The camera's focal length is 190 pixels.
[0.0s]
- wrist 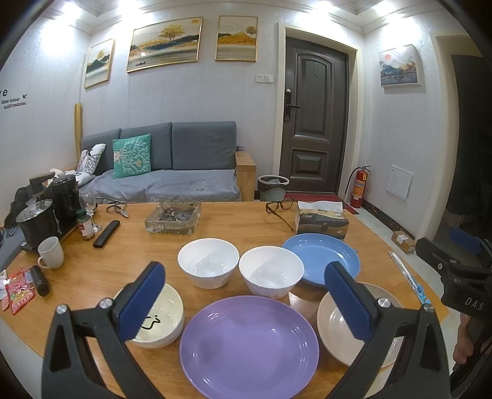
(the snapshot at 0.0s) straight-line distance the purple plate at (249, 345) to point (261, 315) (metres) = 0.061
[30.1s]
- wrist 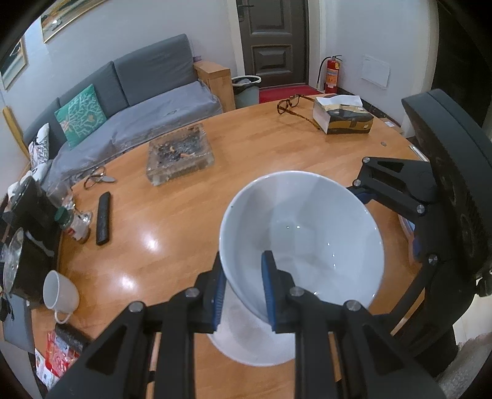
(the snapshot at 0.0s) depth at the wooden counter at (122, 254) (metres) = 0.405
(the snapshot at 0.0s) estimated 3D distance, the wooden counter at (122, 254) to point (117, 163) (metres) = 1.448
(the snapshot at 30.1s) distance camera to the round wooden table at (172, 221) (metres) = 0.324
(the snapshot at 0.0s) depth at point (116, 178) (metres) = 1.413
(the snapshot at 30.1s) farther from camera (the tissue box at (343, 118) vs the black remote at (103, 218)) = tissue box
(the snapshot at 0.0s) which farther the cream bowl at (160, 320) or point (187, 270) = point (187, 270)
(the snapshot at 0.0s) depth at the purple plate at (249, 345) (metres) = 0.232
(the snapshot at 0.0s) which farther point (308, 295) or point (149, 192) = point (149, 192)
